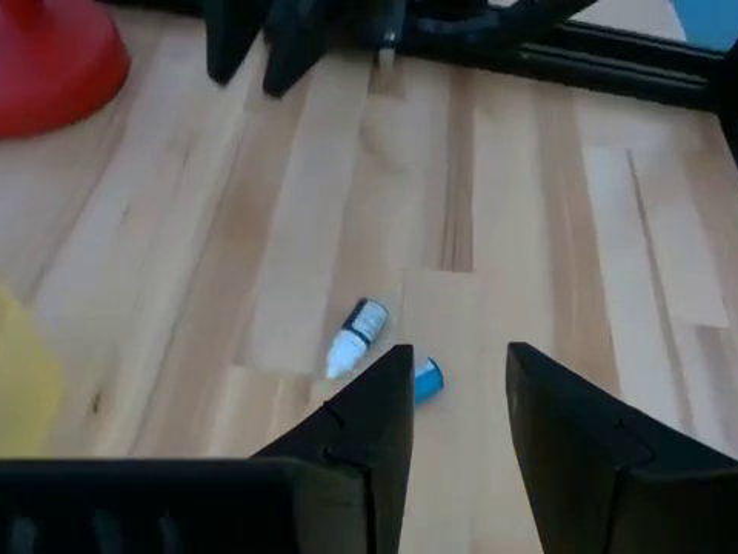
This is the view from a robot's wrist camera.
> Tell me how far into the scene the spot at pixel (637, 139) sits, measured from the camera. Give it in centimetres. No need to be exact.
approx. 39 centimetres
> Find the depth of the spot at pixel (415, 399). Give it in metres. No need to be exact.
approx. 0.26 metres
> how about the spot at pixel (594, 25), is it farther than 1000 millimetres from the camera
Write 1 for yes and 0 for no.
0
